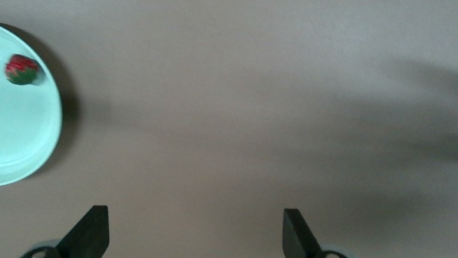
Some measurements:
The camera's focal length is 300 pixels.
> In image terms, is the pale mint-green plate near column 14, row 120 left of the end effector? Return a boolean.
true
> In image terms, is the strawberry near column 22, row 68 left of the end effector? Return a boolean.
true
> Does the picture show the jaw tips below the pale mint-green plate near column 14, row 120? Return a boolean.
true
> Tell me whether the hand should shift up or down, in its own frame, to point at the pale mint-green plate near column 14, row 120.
up
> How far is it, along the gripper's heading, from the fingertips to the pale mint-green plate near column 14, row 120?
~196 mm
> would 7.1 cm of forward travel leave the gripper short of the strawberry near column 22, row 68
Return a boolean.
true
